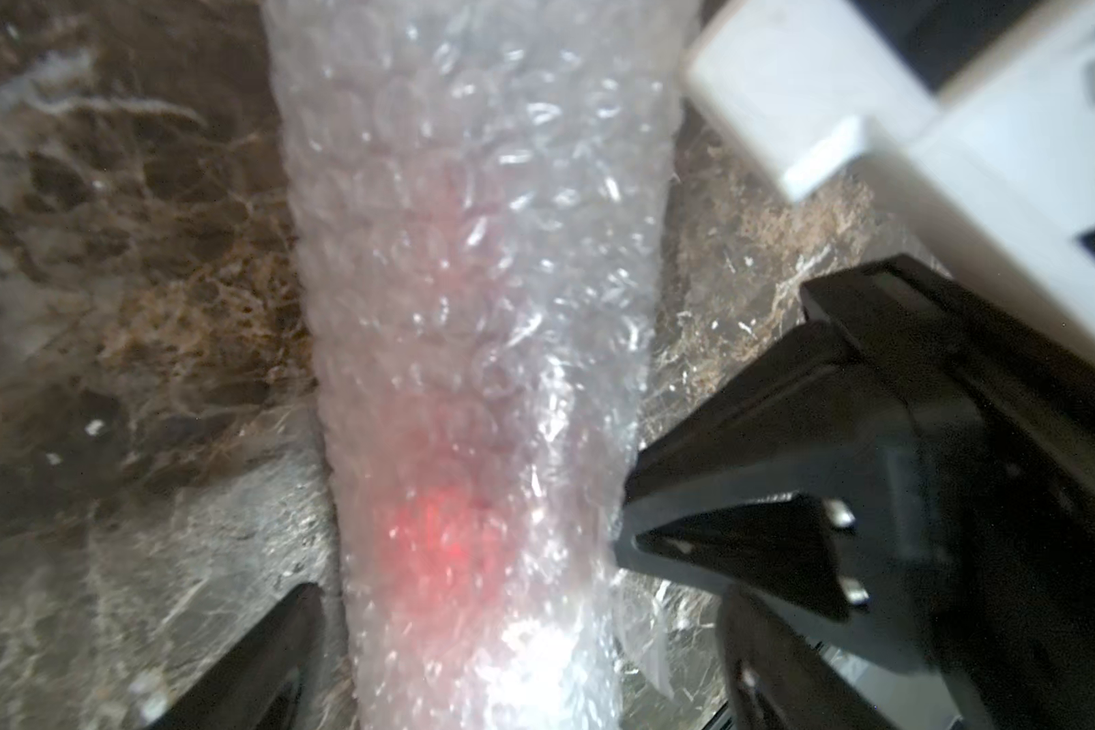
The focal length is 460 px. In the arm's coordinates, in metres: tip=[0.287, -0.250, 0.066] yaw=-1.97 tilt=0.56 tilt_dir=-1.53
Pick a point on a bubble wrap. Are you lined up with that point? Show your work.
Bubble wrap: pixel (473, 66)
Spot straight below the gripper: (491, 568)
Error right in the picture ≈ -0.004 m
Error up in the picture ≈ 0.097 m
Picture right, in the arm's axes = (cos(yaw), sin(yaw)) = (cos(-1.97), sin(-1.97)) = (-0.389, -0.921)
Picture up, in the arm's axes = (-sin(yaw), cos(yaw)) = (0.921, -0.389)
Move = error right × picture right + error up × picture up = -0.004 × (-0.389, -0.921) + 0.097 × (0.921, -0.389) = (0.091, -0.034) m
Target = tip + move = (0.287, -0.250) + (0.091, -0.034) = (0.378, -0.284) m
Distance to move = √(0.091² + (-0.034)²) = 0.097 m
Lined up (within 0.02 m)? 0.097 ≥ 0.02, so no
